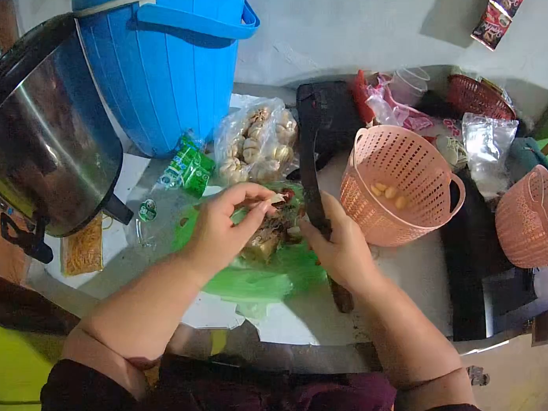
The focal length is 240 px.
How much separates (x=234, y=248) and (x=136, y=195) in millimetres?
245

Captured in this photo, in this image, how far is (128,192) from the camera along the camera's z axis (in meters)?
0.390

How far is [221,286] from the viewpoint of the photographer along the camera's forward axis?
32.0 centimetres

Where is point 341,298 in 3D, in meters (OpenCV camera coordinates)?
(0.092, 0.130, 0.310)

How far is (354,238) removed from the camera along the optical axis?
280 mm

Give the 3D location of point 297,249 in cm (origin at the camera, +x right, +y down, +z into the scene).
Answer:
(3.5, 6.6, 35.7)

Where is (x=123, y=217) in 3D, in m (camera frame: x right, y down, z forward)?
(-0.267, 0.019, 0.368)

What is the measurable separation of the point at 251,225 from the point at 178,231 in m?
0.132

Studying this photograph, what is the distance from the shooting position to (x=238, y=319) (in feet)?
1.023

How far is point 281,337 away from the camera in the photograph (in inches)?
11.93

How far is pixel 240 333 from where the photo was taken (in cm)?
30.5

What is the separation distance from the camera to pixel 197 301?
32.4 cm

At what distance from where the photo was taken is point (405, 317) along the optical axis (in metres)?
0.255

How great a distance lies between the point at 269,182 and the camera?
15.31 inches
